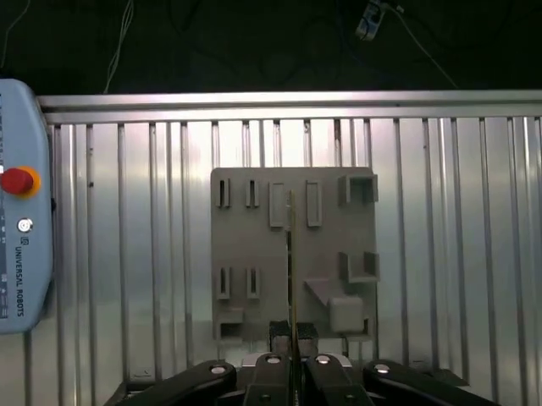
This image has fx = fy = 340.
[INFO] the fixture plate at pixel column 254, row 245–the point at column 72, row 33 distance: 1.282 m
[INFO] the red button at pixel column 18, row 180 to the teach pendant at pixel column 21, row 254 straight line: 0.085 m
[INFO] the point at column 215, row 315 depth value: 0.416 m
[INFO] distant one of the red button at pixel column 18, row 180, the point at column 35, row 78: the point at column 35, row 78
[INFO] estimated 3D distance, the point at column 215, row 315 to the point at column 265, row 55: 1.092 m
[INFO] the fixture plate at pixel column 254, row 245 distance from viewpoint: 0.419 m
